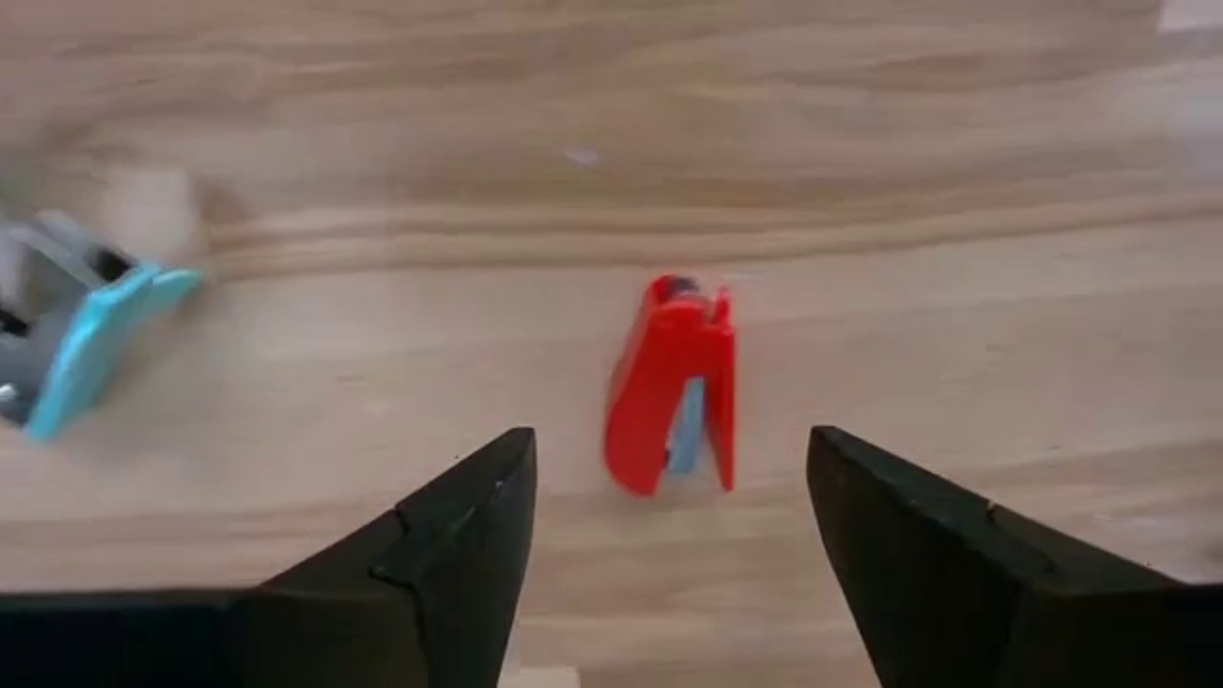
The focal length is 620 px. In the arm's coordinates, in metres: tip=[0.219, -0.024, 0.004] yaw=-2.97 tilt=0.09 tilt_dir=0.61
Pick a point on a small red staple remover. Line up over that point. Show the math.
Small red staple remover: at (669, 409)
Spot straight below the gripper: (680, 410)
Offset right in the image ~ -0.002 m
Offset up in the image ~ 0.000 m
Image right, in the arm's axes = (cos(yaw), sin(yaw)) = (cos(-2.97), sin(-2.97)) = (-0.985, -0.171)
Image up, in the arm's axes = (-sin(yaw), cos(yaw)) = (0.171, -0.985)
Move = offset right * image right + offset up * image up = -0.002 * (-0.985, -0.171) + 0.000 * (0.171, -0.985) = (0.002, 0.000) m
Goal = tip + move = (0.219, -0.024) + (0.002, 0.000) = (0.221, -0.024) m
Length of the move = sqrt(0.002**2 + 0.000**2) = 0.002 m
Lined up to begin with (within 0.02 m)? 0.002 < 0.02, so yes
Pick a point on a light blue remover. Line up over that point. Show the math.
Light blue remover: at (83, 344)
Spot straight below the gripper: (680, 410)
Offset right in the image ~ -0.102 m
Offset up in the image ~ 0.019 m
Image right, in the arm's axes = (cos(yaw), sin(yaw)) = (cos(-2.97), sin(-2.97)) = (-0.985, -0.171)
Image up, in the arm's axes = (-sin(yaw), cos(yaw)) = (0.171, -0.985)
Move = offset right * image right + offset up * image up = -0.102 * (-0.985, -0.171) + 0.019 * (0.171, -0.985) = (0.104, -0.001) m
Goal = tip + move = (0.219, -0.024) + (0.104, -0.001) = (0.323, -0.025) m
Length of the move = sqrt(0.104**2 + (-0.001)**2) = 0.104 m
Lined up to begin with (within 0.02 m)? 0.104 >= 0.02, so no
